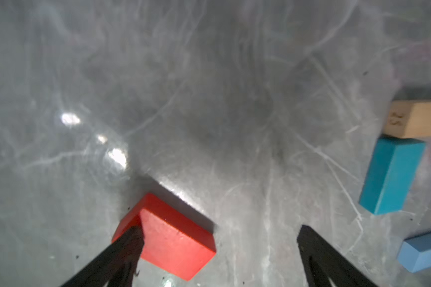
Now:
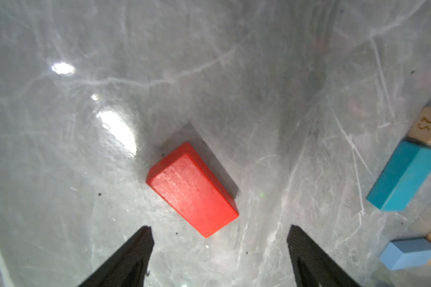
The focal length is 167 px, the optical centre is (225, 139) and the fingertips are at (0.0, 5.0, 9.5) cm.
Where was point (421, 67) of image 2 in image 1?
[373, 67]
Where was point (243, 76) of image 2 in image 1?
[188, 121]
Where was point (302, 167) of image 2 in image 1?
[277, 188]
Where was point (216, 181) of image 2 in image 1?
[186, 223]
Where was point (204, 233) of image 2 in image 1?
[185, 276]
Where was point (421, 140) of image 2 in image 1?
[396, 136]
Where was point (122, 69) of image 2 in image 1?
[71, 143]
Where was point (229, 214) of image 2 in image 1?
[204, 253]
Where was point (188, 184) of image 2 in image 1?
[154, 234]
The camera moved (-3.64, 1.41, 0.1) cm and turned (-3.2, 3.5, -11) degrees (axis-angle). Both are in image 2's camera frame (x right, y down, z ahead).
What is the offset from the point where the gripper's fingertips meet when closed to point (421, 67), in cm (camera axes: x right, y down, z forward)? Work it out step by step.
Same point in image 1: (373, 67)
Lens distortion: small
With the camera's turn undone = (373, 67) rotated by (3.2, -3.5, 11) degrees = (370, 88)
Parallax in x = 370 − 421 = -51 px
Pixels from centre = 370 − 225 = 145 px
Depth = (focal length × move right − pixels from centre × move ahead) / parallax = (167 × (-3.64) − 145 × 0.1) / (-51) = (-607.88 − 14.5) / (-51) = -622.38 / (-51) = 12.2 cm
Right of the camera ≈ 14.4 cm
Down from the camera ≈ -4.9 cm
From the fingertips = (right, down, depth) − fingertips = (14.4, -4.9, 12.2) − (0.0, 5.0, 9.5) = (14.4, -9.9, 2.7) cm
Is that point where the fingertips would close? no
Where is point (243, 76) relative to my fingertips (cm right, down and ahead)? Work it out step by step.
Same point in image 1: (188, 121)
Lens distortion: small
With the camera's turn undone = (188, 121) rotated by (3.2, -3.5, 11) degrees = (182, 103)
Parallax in x = 182 − 243 = -61 px
Pixels from centre = 182 − 225 = -43 px
Depth = (focal length × move right − pixels from centre × move ahead) / parallax = (167 × (-3.64) − (-43) × 0.1) / (-61) = (-607.88 − (-4.3)) / (-61) = -603.58 / (-61) = 9.9 cm
Right of the camera ≈ 1.1 cm
Down from the camera ≈ -3.5 cm
From the fingertips = (right, down, depth) − fingertips = (1.1, -3.5, 9.9) − (0.0, 5.0, 9.5) = (1.1, -8.5, 0.4) cm
Is that point where the fingertips would close? no
